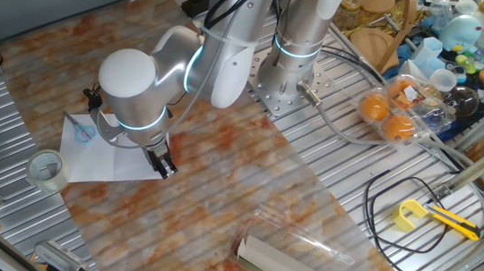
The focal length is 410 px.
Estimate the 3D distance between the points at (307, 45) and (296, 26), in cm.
6.7
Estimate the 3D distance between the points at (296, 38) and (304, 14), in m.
0.07
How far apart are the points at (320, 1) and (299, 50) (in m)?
0.17
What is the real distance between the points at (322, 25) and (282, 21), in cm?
10.0
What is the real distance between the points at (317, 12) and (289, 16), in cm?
7.8
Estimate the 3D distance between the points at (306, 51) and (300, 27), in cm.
8.6
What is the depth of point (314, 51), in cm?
107.9
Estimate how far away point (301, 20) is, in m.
0.98
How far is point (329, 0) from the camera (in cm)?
90.0
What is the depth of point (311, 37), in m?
1.02
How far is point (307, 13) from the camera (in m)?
0.96
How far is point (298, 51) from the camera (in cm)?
106.6
